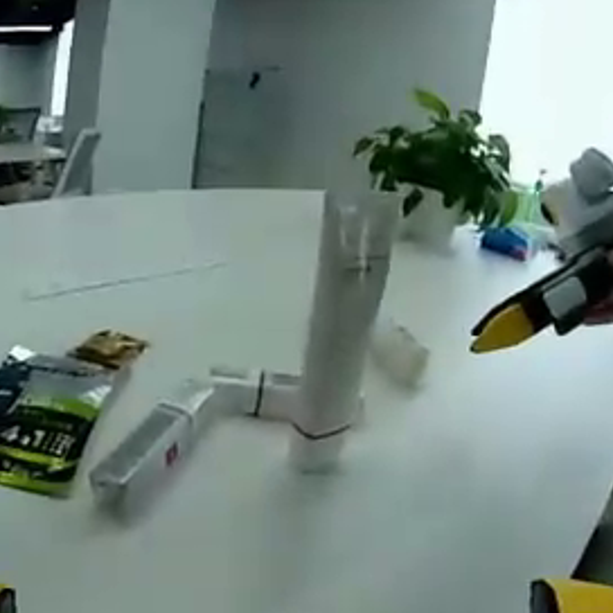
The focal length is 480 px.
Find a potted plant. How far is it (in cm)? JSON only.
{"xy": [449, 167], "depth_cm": 93.2}
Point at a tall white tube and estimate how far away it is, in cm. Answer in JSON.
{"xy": [359, 219], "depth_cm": 24.2}
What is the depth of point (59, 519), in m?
0.254
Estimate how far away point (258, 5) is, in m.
2.902
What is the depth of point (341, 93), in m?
2.697
